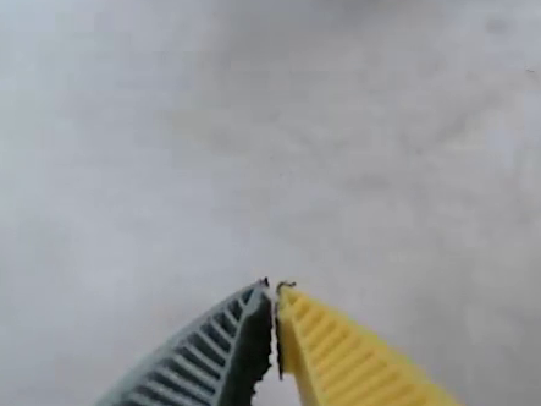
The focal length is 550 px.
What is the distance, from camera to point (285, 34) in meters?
0.216

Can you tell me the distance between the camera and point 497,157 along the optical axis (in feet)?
0.590

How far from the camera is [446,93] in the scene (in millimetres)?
192

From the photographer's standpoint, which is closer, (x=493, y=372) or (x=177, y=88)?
(x=493, y=372)

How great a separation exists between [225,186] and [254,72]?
0.158 feet

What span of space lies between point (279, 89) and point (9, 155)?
107mm

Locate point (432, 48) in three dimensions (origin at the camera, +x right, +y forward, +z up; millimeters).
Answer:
(60, 201, 58)

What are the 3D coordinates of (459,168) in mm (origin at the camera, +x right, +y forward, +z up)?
(63, 181, 12)

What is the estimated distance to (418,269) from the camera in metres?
0.171

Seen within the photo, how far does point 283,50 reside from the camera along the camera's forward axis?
214 millimetres

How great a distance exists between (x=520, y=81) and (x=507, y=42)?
1.7 cm

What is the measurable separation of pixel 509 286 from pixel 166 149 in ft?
0.417

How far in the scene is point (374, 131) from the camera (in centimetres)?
19.2

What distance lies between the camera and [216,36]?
223 millimetres

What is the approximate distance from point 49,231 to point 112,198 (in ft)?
0.081

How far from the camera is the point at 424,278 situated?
0.170 meters

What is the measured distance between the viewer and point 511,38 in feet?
0.642

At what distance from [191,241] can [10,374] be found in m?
0.070

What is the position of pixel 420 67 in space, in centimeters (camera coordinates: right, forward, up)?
(5.5, 19.9, 5.0)

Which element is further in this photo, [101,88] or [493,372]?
[101,88]
